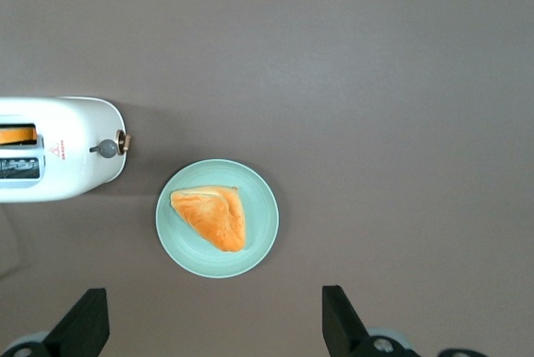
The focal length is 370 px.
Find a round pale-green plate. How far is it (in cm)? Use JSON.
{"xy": [261, 224], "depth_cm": 60.4}
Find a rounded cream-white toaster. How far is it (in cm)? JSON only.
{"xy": [77, 172], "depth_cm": 44.1}
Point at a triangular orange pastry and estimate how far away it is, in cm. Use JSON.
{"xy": [211, 217], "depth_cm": 56.2}
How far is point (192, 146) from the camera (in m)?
0.596
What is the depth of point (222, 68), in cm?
58.1
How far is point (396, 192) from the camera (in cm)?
60.8
